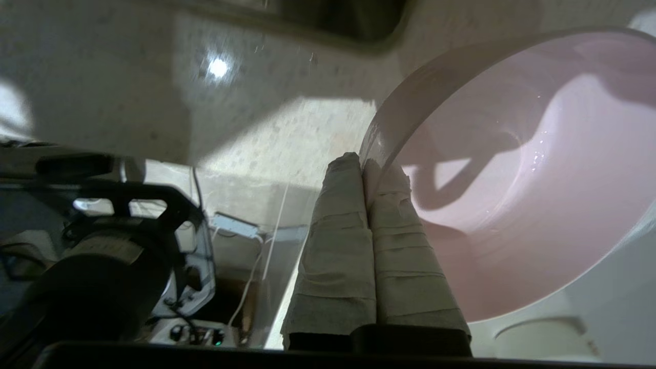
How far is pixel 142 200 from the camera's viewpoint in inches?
12.73

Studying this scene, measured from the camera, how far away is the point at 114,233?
0.31 meters

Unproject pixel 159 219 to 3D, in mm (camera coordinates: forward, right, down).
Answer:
(329, -170, 33)

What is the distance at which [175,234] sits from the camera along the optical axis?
0.33 m

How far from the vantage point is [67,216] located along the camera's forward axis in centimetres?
32.2

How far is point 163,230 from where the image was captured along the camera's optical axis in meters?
0.33

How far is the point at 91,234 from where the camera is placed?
30.9 cm

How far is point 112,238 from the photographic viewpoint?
0.30 m

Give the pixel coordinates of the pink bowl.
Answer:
[517, 175]

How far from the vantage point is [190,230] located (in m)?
0.34
